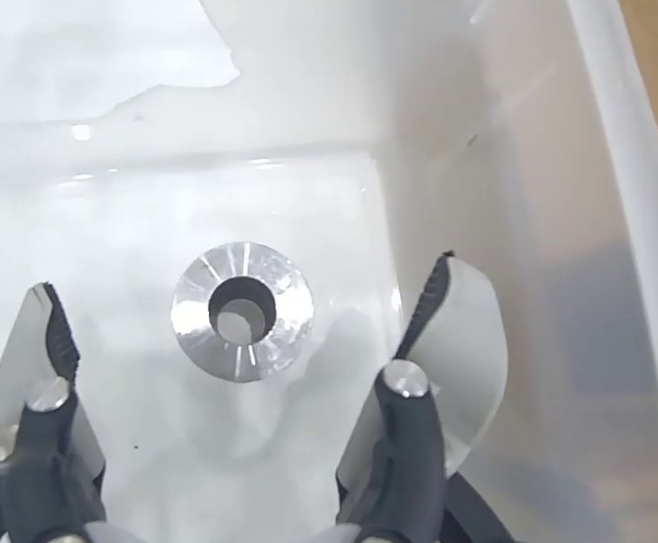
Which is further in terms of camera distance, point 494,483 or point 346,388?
point 346,388

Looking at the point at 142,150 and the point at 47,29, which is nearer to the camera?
the point at 47,29

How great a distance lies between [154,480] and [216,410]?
1.31 inches

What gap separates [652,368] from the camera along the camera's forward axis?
0.269ft

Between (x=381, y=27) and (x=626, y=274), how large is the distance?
0.277ft

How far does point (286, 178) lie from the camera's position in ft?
0.577

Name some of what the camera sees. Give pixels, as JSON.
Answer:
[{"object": "silver flanged ring", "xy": [284, 311]}]

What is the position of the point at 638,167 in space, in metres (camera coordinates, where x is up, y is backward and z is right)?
(0.019, -0.087, 0.055)

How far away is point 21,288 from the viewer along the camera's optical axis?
14.7cm

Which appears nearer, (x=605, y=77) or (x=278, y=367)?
(x=605, y=77)

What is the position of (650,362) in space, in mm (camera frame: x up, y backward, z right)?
(-16, -83, 55)

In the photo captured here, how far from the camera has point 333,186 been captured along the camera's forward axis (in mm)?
178

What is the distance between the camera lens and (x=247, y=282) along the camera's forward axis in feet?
0.378

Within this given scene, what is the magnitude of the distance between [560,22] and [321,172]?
9.9 cm

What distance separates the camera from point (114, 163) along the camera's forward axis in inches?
6.31

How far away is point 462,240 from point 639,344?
0.058 m

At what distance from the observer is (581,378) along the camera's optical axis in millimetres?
97

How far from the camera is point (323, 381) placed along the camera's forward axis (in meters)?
0.163
